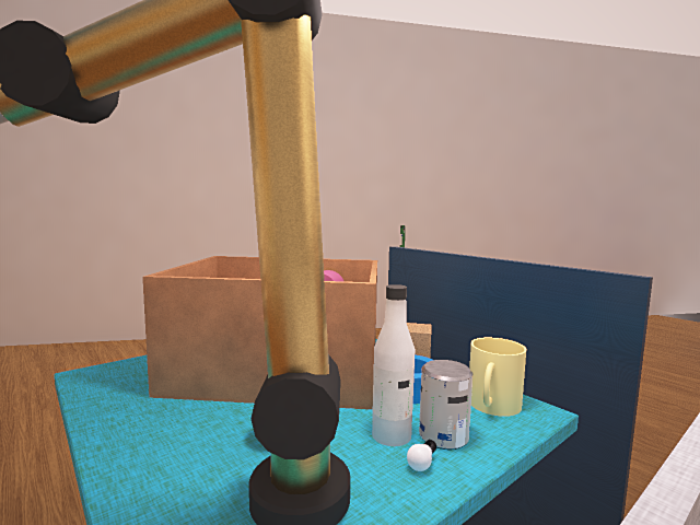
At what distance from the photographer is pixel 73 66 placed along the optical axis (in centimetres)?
44.1

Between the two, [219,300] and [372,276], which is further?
[372,276]

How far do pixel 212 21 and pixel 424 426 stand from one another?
571 mm

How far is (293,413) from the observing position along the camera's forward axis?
0.408m

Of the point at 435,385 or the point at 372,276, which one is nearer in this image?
the point at 435,385

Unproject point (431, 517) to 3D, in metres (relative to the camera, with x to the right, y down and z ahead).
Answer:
(0.092, 0.287, 0.453)

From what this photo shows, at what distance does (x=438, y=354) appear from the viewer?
127.6 cm

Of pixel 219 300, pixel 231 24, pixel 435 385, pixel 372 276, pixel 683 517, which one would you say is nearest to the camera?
pixel 683 517

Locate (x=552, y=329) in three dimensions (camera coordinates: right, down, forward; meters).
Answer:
(0.499, 0.166, 0.992)

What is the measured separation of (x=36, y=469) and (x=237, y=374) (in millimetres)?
1492

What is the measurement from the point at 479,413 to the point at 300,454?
0.387 metres

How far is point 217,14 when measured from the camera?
389 mm

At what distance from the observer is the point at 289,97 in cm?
38.3

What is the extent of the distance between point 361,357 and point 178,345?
0.320m

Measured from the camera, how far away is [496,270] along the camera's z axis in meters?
1.099

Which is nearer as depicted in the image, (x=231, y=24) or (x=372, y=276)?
(x=231, y=24)

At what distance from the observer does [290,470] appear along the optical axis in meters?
0.433

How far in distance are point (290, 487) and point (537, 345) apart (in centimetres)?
80.1

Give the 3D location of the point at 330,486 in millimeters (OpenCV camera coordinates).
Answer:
(-21, 250, 451)

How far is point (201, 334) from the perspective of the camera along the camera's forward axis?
698mm

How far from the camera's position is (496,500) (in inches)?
45.37

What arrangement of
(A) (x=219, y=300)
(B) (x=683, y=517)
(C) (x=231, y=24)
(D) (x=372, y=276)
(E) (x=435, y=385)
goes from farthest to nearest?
(D) (x=372, y=276) > (A) (x=219, y=300) > (E) (x=435, y=385) > (C) (x=231, y=24) > (B) (x=683, y=517)

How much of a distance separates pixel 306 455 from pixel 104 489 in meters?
0.275
